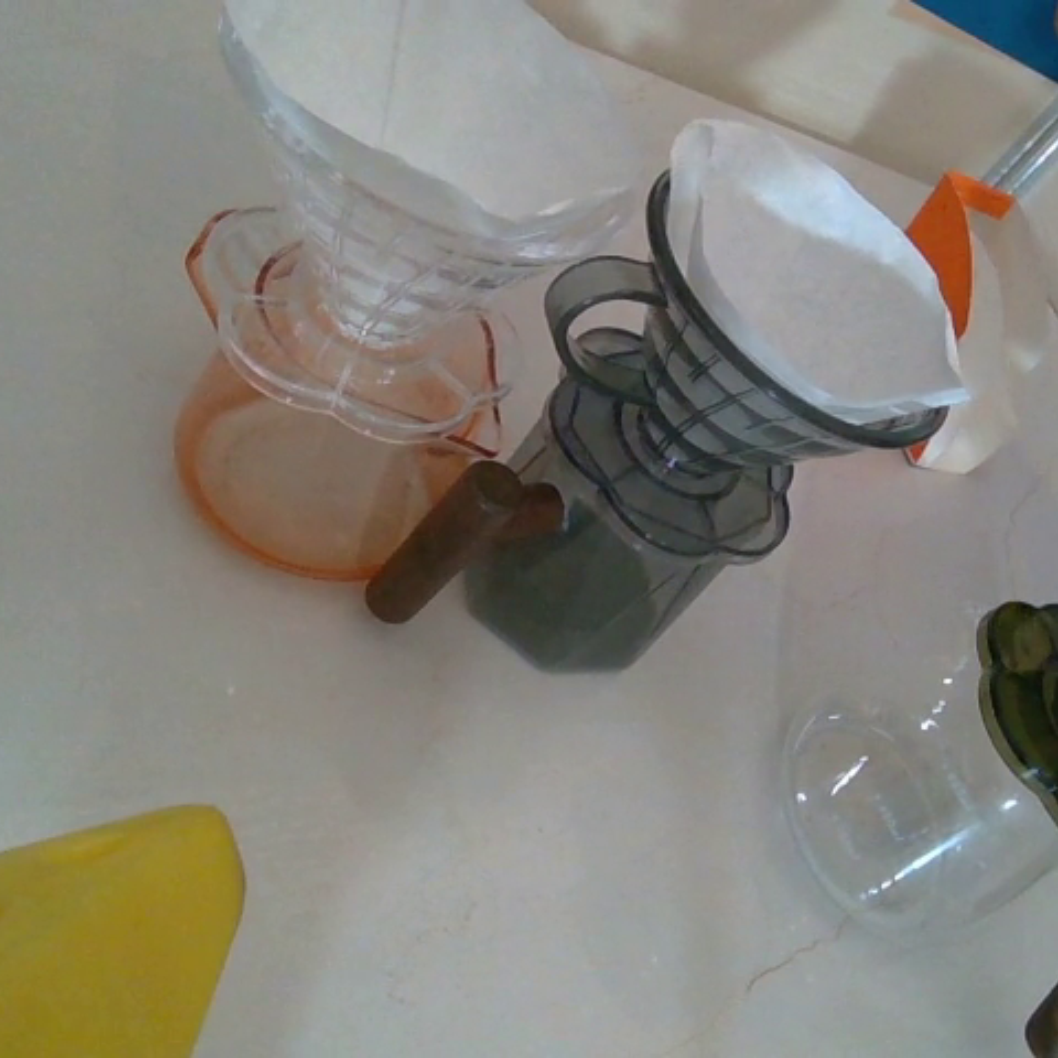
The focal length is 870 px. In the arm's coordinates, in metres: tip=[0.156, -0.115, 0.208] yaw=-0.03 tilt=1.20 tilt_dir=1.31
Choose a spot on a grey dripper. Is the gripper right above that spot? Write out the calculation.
Grey dripper: at (657, 463)
Where the gripper would land: below the picture
Gap right in the picture ≈ 0.052 m
Gap up in the picture ≈ 0.163 m
Picture right, in the arm's axes = (cos(yaw), sin(yaw)) = (cos(-0.03), sin(-0.03)) = (1.000, -0.030)
Picture up, in the arm's axes = (-sin(yaw), cos(yaw)) = (0.030, 1.000)
Move = gap right * picture right + gap up * picture up = 0.052 * (1.000, -0.030) + 0.163 * (0.030, 1.000) = (0.057, 0.161) m
Target = tip + move = (0.156, -0.115) + (0.057, 0.161) = (0.213, 0.046) m
Distance to move = sqrt(0.057^2 + 0.161^2) = 0.171 m
Lined up (within 0.02 m)? 0.171 >= 0.02, so no
